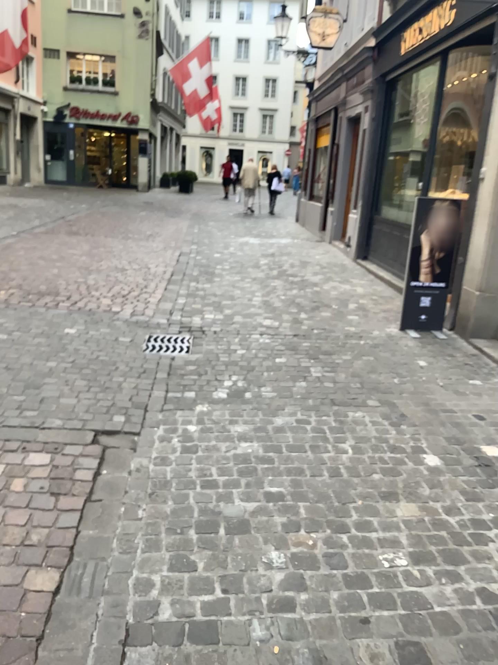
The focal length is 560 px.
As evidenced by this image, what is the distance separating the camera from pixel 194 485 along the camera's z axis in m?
2.51

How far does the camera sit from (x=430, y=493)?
2.56m

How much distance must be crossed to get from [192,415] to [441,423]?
4.79 feet

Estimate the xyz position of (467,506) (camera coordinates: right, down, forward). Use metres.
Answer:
(0.97, 0.80, 2.48)

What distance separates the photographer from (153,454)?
2760 millimetres

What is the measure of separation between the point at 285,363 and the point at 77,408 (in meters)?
1.56

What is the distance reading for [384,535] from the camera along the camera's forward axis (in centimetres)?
225

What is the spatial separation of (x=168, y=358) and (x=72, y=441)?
1366mm

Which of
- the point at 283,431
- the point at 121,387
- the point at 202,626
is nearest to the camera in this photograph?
the point at 202,626

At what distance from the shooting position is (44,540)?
209 cm

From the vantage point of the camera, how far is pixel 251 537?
2.19 meters

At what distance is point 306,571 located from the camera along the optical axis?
203 cm

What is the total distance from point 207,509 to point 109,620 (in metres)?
0.66

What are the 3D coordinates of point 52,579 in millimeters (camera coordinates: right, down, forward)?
(-673, 870, 1916)

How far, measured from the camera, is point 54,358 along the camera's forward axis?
3871mm

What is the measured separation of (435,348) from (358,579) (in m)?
2.91

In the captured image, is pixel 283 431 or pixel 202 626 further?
pixel 283 431

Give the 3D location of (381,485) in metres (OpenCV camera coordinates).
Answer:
(0.62, 0.75, 2.60)

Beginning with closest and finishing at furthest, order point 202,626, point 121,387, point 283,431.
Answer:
1. point 202,626
2. point 283,431
3. point 121,387

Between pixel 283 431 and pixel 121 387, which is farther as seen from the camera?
pixel 121 387

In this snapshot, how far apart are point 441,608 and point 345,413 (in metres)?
1.53

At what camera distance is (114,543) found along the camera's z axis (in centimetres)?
211
